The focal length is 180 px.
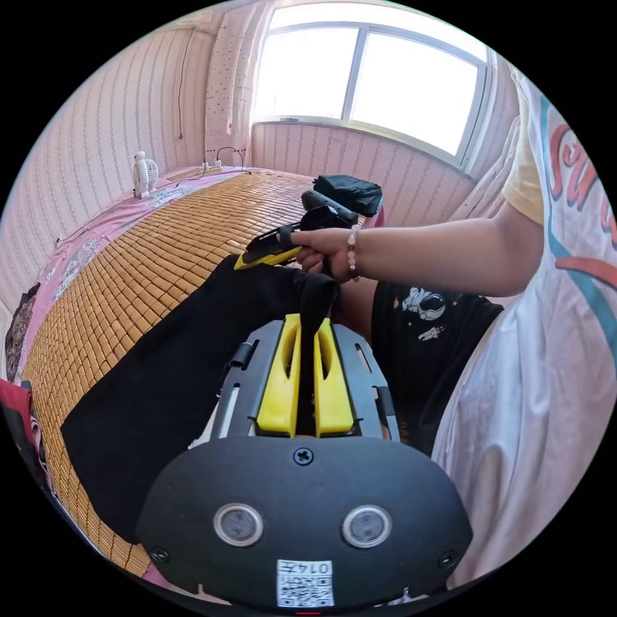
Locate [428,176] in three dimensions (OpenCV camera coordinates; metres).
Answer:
(0.888, -1.034, 0.943)

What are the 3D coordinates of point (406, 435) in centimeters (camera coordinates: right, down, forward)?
(14.8, 18.7, 21.7)

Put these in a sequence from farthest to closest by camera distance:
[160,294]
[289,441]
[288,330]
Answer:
[160,294] → [288,330] → [289,441]

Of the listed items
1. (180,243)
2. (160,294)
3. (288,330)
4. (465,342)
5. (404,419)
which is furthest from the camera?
(180,243)

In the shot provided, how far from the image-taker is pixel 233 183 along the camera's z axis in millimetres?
755

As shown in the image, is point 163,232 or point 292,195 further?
point 292,195

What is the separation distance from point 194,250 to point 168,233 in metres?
0.196

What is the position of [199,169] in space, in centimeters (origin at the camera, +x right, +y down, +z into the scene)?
(-90.4, -117.5, 101.2)

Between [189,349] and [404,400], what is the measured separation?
335mm

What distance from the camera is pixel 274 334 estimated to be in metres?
0.100

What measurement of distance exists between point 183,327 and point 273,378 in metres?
0.259

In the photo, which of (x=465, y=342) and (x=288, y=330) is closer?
(x=288, y=330)

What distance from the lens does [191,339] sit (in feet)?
0.797

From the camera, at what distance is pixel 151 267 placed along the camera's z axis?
0.353 m

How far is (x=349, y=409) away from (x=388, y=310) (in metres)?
0.244

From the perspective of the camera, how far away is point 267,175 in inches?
34.14

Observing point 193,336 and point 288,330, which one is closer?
point 288,330

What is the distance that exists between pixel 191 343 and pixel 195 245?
12.19 inches

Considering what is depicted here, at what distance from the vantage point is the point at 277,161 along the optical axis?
132.8 centimetres

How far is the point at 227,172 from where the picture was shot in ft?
2.975

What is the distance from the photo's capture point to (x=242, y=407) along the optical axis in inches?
2.47

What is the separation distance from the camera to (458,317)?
0.609 feet

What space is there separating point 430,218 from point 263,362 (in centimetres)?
168.3
